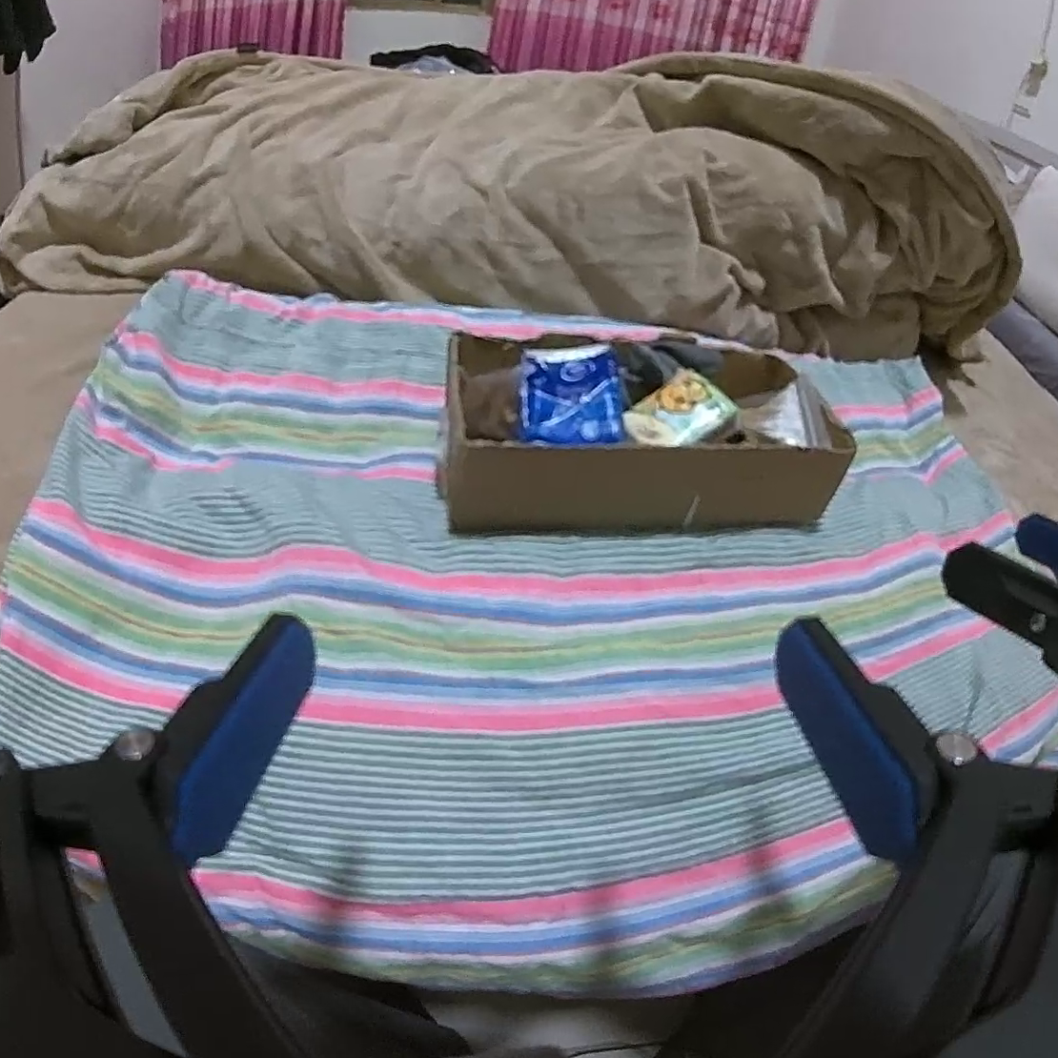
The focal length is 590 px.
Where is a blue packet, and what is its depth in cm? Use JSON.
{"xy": [573, 391], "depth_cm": 33.4}
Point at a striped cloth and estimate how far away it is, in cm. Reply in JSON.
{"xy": [541, 773], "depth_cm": 23.1}
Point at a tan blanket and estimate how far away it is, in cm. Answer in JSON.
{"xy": [753, 201], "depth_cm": 51.3}
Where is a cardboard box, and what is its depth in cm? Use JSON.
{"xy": [498, 485], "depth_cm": 31.0}
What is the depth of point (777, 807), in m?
0.242
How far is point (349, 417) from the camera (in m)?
0.402
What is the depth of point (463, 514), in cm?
32.2
